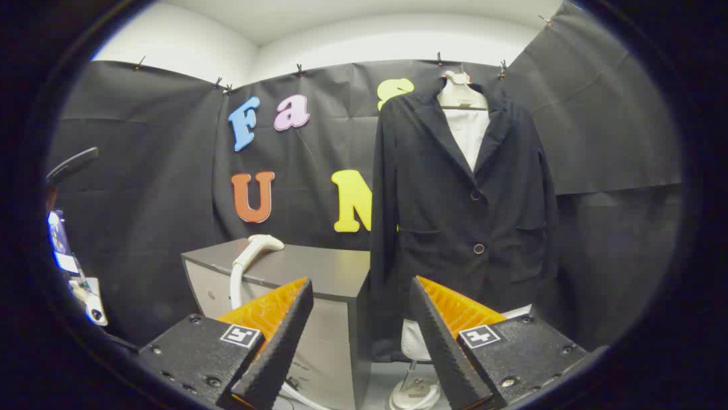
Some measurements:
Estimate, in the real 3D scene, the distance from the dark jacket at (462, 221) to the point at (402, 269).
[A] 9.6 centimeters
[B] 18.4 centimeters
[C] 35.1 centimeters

B

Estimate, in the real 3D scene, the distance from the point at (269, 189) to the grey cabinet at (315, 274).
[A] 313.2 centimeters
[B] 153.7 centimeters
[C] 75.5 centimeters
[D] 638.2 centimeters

C

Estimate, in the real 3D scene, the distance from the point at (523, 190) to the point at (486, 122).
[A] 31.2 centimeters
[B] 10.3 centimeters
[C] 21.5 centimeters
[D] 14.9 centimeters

C

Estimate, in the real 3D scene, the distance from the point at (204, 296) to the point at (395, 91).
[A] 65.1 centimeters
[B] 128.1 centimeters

B

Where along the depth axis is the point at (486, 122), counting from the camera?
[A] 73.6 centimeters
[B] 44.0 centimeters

B

